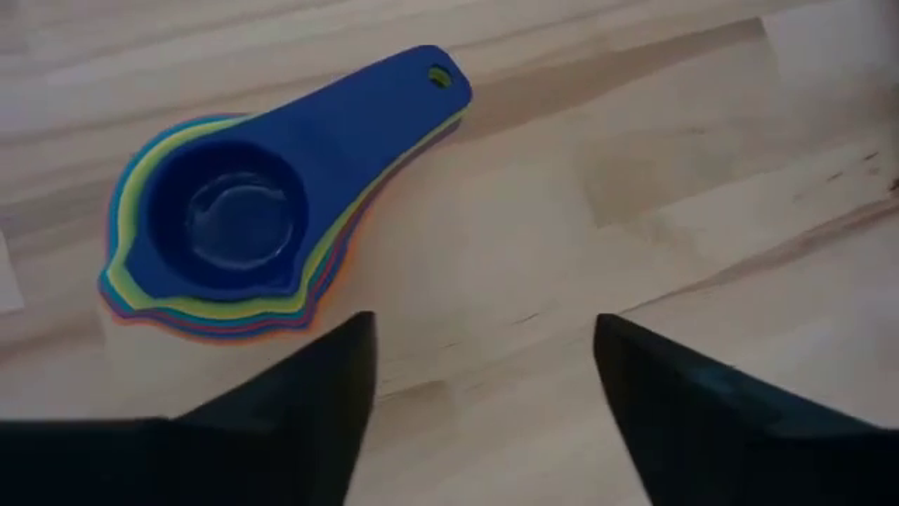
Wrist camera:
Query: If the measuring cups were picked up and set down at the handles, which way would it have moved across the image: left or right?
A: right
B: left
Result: A: right
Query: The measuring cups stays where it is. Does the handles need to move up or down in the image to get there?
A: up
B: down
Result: B: down
